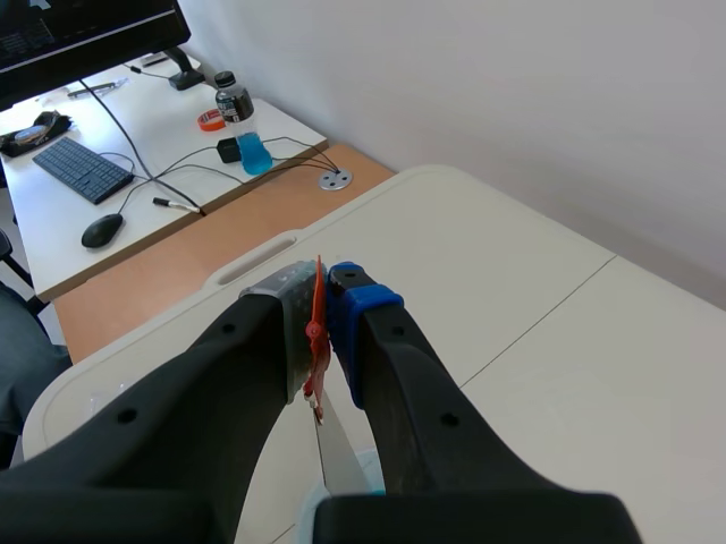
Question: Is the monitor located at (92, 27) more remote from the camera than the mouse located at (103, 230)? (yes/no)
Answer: yes

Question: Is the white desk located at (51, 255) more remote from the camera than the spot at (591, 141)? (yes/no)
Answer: yes

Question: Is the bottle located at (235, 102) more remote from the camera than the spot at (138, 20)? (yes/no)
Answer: no

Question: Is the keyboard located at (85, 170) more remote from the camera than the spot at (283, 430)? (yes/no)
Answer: yes

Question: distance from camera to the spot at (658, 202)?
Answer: Around 0.533 metres.

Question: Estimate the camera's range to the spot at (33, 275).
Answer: I'd estimate 0.892 metres.

